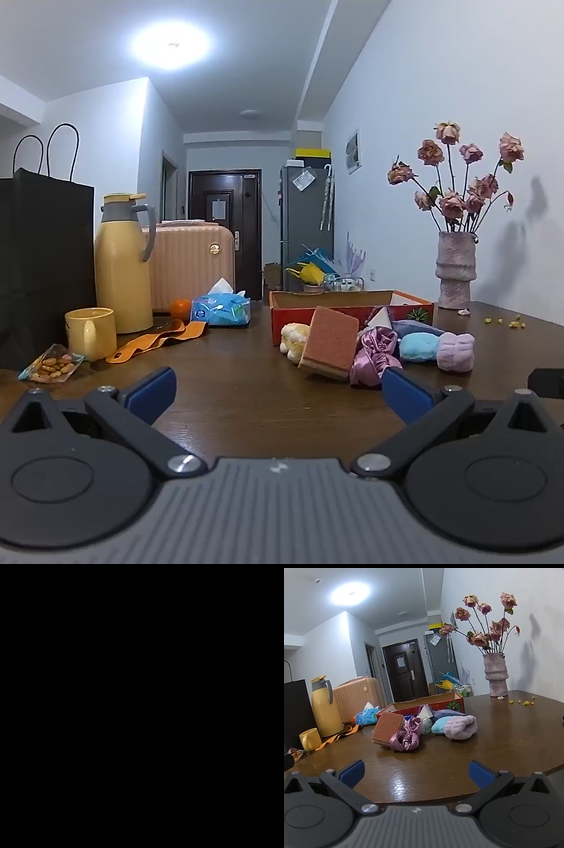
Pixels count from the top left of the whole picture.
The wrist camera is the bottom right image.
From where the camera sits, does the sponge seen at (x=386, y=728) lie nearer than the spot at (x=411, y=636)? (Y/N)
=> Y
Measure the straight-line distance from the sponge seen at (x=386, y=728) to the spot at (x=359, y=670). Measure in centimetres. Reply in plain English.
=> In the real scene, the sponge seen at (x=386, y=728) and the spot at (x=359, y=670) are separated by 309.2 cm, point to point.
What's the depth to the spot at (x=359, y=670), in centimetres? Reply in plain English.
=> In camera coordinates, the spot at (x=359, y=670) has a depth of 313.8 cm.
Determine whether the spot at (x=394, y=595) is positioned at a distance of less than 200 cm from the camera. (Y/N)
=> N
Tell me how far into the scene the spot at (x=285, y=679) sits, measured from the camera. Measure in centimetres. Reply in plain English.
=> Along the camera's viewing axis, the spot at (x=285, y=679) is 300.0 cm out.
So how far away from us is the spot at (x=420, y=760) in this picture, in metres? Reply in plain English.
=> In this image, the depth of the spot at (x=420, y=760) is roughly 0.347 m.
